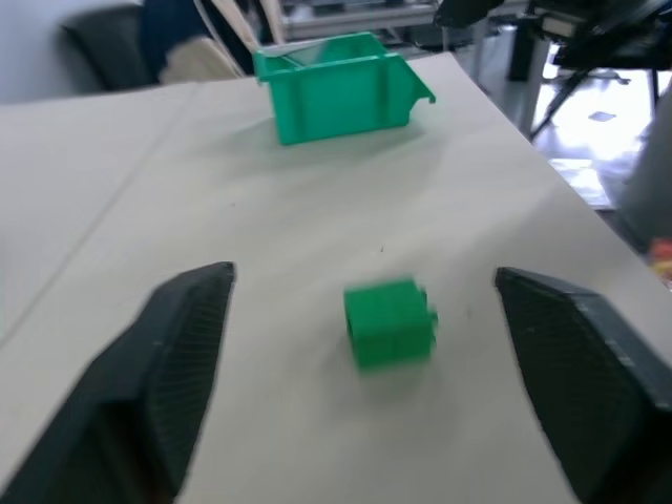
[request] With the gripper opened to 0.02 metres, will the green block at (391, 317) fit between the fingers?
[reply] no
